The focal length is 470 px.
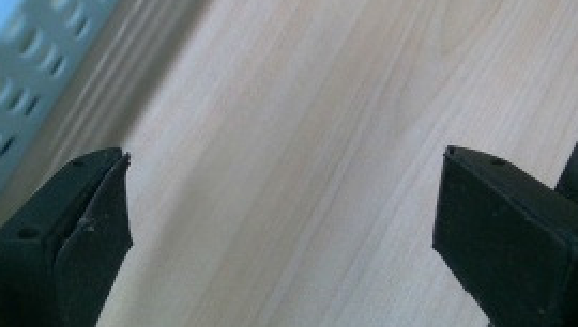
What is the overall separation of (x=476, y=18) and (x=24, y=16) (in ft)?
0.578

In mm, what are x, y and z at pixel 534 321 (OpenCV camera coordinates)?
(37, 24, 76)

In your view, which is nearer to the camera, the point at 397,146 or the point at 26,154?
the point at 26,154

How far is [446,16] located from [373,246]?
0.101m

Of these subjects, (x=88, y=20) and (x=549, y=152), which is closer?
(x=88, y=20)

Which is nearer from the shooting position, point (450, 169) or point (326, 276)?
point (450, 169)

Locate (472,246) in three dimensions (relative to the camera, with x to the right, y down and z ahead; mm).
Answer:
(34, 16, 92)

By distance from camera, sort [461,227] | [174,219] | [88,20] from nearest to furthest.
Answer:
[461,227]
[88,20]
[174,219]

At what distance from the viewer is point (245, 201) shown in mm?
179

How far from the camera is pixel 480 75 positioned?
0.667 feet

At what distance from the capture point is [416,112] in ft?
0.646

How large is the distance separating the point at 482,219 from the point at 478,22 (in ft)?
0.469

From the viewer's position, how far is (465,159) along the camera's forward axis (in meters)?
0.096

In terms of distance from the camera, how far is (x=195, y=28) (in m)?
0.175

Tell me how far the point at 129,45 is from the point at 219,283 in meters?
0.096

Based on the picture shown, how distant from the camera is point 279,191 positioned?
0.182m

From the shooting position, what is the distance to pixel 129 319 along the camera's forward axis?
16.8 cm

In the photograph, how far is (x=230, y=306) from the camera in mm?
177

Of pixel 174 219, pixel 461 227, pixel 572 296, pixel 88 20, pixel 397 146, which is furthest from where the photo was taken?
pixel 397 146

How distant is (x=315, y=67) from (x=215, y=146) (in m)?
0.051

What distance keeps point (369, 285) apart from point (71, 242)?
0.467 feet

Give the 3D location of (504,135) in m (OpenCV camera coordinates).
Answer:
(0.089, -0.012, 0.205)

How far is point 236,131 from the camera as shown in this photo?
178 mm
